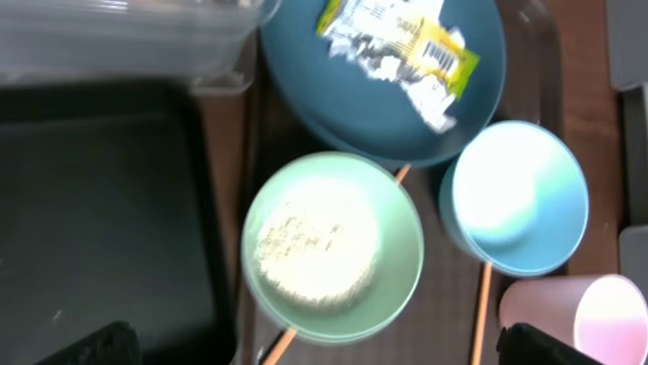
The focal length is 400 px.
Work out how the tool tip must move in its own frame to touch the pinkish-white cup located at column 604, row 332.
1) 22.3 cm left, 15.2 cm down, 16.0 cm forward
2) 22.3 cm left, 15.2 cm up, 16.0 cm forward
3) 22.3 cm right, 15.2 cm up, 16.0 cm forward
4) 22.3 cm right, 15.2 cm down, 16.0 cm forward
4
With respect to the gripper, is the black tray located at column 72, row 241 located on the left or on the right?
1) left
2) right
1
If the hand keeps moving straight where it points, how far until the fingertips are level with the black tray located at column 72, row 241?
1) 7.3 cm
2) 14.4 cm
2
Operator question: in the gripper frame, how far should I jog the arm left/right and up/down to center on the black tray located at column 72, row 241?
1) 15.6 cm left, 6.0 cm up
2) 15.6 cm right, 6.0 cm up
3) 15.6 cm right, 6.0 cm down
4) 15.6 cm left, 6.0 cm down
4
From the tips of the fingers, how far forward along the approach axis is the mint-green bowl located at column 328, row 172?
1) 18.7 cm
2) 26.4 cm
1
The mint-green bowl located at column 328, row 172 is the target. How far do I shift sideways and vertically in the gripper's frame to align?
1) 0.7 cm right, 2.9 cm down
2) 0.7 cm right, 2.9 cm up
1
